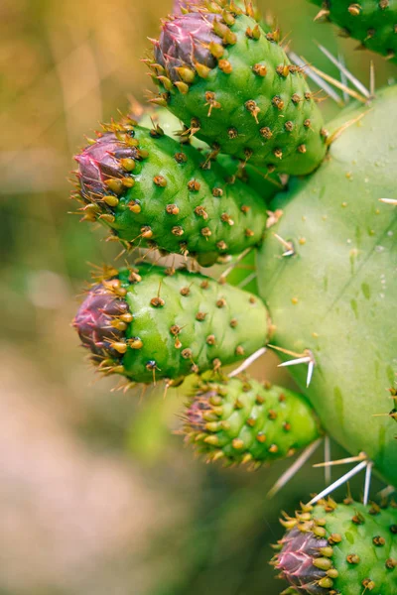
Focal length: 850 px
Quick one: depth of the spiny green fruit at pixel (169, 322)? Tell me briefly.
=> 27.4 cm from the camera.
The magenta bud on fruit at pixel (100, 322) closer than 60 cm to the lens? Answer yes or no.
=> yes
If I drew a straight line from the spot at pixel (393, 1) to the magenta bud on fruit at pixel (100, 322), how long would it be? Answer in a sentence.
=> It comes to 14.2 cm.
